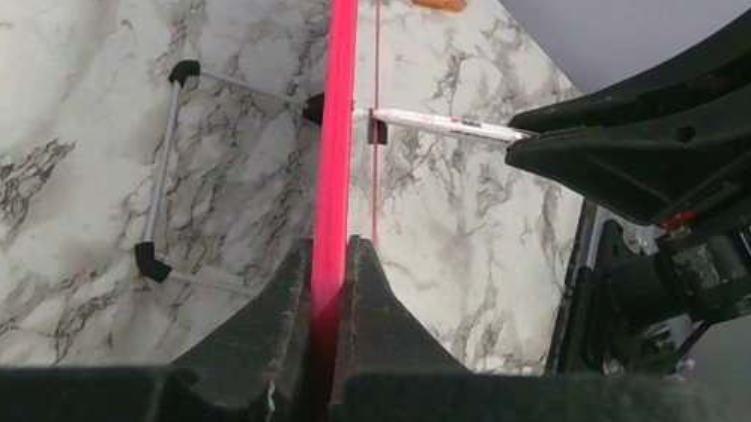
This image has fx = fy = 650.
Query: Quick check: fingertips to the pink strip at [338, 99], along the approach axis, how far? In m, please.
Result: 0.015 m
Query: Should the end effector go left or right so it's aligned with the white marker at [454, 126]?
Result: Right
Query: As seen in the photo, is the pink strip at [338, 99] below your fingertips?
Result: No
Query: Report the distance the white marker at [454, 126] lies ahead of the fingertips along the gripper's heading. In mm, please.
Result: 142 mm
